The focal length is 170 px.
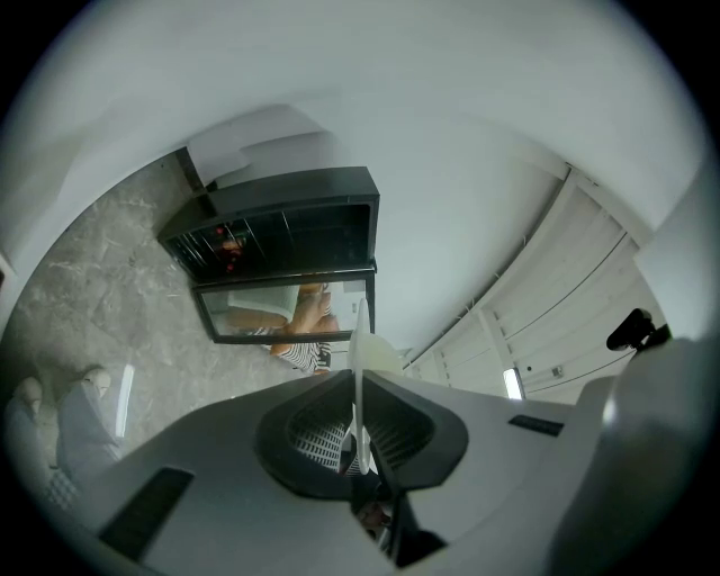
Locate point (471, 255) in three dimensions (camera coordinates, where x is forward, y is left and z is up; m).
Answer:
(1.517, -1.124, 0.334)

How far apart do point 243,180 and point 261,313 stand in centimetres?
78.9

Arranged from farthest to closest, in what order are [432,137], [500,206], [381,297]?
[381,297], [500,206], [432,137]

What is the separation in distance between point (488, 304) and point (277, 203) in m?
2.672

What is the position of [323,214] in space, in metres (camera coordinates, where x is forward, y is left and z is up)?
(0.876, 0.202, 0.411)

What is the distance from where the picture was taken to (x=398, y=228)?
1.230 meters

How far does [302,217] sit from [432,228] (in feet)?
3.179

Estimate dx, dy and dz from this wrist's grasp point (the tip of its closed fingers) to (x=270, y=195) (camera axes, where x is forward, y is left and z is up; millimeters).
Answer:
(449, 352, 414)

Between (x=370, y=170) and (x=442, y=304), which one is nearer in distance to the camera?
(x=370, y=170)

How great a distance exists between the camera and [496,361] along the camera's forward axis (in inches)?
69.81

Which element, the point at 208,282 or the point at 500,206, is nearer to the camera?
the point at 208,282

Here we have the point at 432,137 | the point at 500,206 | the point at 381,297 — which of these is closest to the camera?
the point at 432,137

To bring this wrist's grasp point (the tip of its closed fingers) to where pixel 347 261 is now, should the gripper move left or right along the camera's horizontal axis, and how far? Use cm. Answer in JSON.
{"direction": "left", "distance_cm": 7.2}

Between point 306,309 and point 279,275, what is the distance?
0.429 meters

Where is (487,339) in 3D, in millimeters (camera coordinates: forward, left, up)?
(1981, -1763, -697)

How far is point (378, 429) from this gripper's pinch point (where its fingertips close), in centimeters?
4.0

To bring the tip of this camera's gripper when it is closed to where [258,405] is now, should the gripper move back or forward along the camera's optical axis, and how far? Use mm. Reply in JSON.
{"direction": "back", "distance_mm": 52}

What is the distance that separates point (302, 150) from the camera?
72.4cm

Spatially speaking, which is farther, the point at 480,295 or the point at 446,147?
the point at 480,295

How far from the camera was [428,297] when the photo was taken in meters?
2.056

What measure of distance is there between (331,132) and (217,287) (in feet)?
3.282

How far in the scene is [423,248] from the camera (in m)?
1.406

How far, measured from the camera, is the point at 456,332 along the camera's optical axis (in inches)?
116.06

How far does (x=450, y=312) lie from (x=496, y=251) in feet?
4.090

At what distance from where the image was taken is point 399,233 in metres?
1.266

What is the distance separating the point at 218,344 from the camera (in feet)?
3.057

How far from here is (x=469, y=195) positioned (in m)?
1.002
